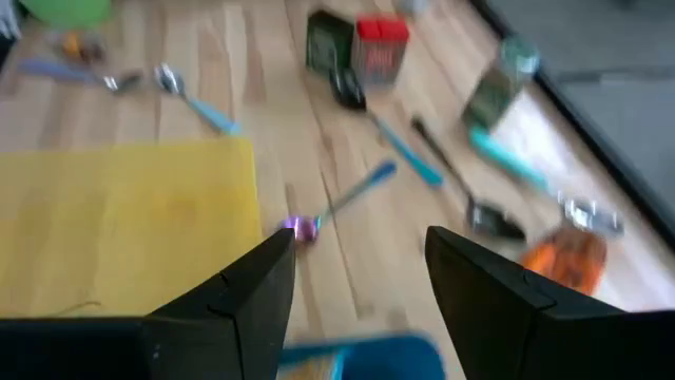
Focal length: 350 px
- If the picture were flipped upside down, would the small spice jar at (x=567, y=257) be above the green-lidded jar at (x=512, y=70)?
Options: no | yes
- yes
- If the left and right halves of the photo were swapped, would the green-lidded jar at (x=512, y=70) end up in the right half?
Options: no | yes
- no
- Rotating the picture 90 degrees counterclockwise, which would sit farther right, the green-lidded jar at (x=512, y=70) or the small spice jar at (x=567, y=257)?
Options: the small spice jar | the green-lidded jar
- the small spice jar
